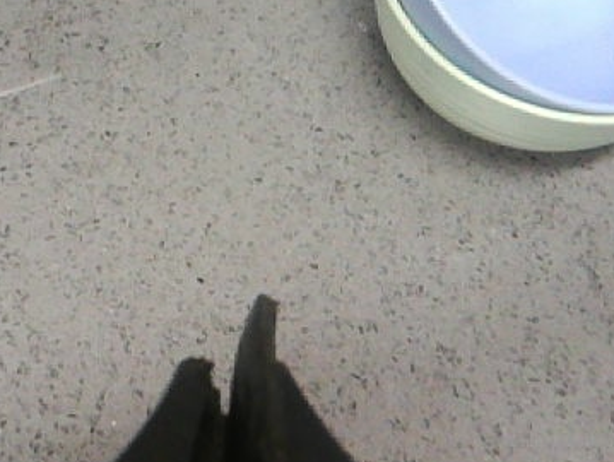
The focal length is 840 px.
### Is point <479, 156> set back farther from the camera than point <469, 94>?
Yes.

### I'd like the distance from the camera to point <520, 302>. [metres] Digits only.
0.309

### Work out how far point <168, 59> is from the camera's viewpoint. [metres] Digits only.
0.336

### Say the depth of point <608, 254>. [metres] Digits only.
0.323

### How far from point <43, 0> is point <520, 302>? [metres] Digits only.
0.221

